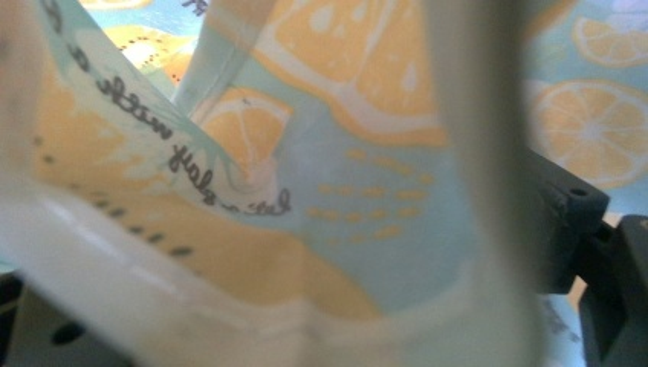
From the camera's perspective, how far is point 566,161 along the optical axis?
13.1 centimetres

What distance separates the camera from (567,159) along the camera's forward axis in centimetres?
13.2

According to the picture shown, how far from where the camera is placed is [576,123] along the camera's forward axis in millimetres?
137

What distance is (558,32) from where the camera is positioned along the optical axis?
0.152m

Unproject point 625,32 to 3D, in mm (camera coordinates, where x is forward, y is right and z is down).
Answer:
(147, 135, -67)

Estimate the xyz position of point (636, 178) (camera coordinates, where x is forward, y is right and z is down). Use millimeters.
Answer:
(131, 125, -2)

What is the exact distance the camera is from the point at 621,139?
135 millimetres

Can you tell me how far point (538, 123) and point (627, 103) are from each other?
1.51 inches

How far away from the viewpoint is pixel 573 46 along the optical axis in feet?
0.487

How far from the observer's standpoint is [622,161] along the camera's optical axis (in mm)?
133

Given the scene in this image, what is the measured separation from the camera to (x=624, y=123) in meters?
0.137
